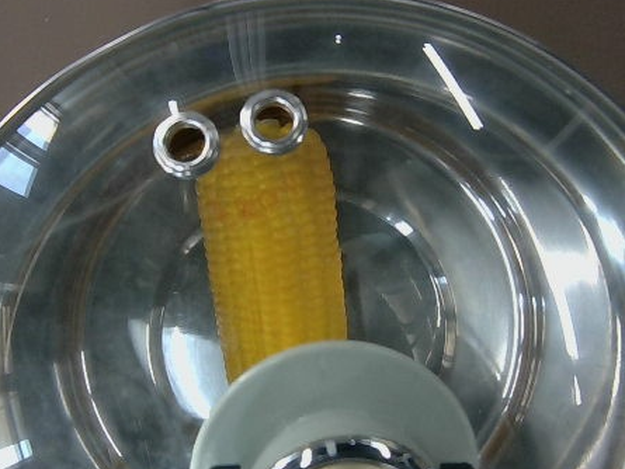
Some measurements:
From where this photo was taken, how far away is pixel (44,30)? about 296mm
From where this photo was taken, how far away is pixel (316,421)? about 143mm
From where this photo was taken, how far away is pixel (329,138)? about 258mm
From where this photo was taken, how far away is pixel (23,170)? about 177mm
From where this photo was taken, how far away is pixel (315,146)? about 233mm
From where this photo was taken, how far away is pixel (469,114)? about 208mm
